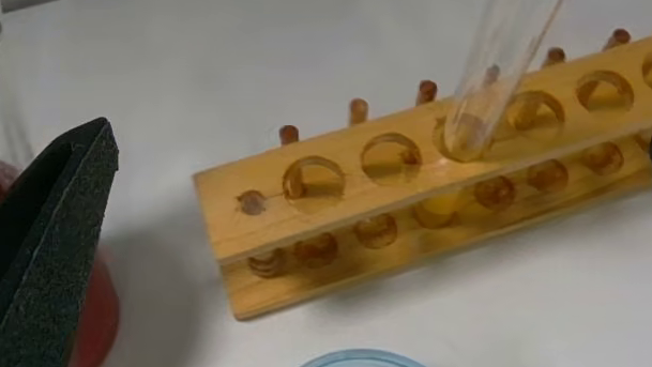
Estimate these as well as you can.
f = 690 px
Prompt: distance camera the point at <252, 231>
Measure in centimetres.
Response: 24.4

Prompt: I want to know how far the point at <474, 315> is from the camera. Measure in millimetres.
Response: 319

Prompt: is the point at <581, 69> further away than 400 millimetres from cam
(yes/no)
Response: No.

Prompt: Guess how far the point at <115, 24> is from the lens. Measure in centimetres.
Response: 39.9

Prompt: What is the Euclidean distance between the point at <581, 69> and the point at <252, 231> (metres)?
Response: 0.143

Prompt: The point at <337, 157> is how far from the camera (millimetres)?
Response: 255

